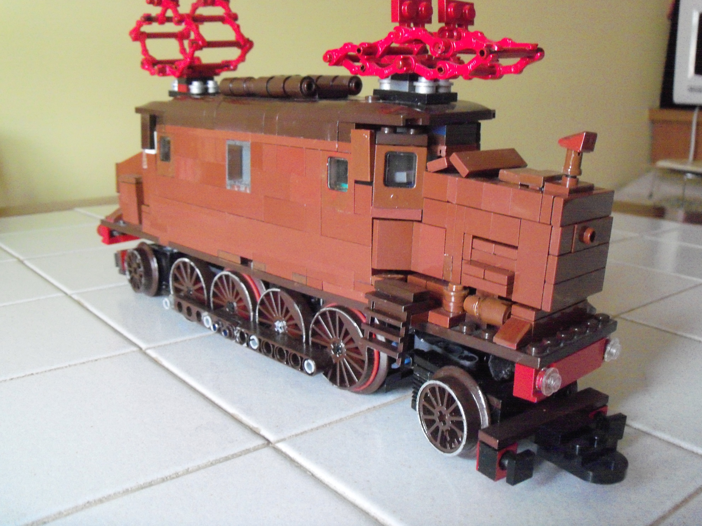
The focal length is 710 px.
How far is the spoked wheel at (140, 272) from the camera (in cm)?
37.0
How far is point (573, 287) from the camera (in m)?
0.207
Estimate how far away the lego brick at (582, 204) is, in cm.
20.3
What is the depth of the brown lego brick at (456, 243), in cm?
21.8
